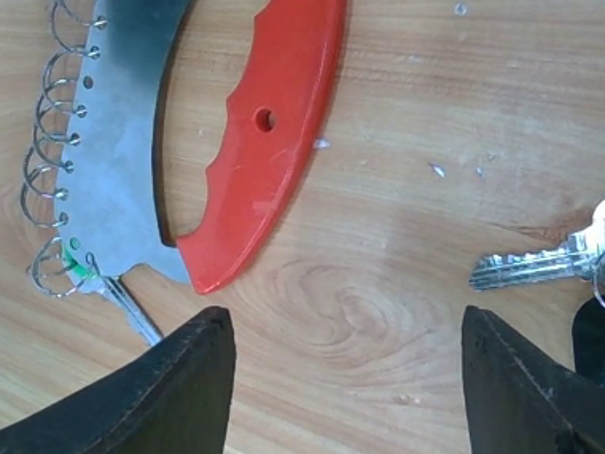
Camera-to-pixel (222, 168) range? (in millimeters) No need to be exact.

207 mm

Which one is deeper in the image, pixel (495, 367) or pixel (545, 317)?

pixel (545, 317)

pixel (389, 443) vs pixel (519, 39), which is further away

pixel (389, 443)

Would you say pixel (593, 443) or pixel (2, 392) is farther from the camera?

pixel (2, 392)

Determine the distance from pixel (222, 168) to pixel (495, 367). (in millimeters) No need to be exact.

121 mm

